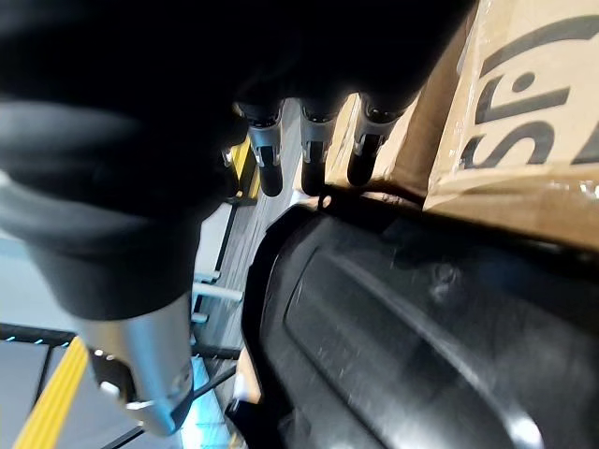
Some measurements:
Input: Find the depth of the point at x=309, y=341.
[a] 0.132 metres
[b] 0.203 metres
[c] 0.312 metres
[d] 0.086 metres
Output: [b]
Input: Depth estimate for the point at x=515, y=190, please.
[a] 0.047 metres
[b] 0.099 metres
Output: [b]
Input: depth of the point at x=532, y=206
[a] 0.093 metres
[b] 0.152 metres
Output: [a]
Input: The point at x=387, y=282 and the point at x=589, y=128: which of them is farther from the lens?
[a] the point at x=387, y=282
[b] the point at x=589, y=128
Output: [a]
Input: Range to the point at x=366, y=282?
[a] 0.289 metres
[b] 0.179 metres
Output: [b]
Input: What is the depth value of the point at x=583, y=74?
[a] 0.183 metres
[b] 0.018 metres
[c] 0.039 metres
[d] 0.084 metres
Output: [d]
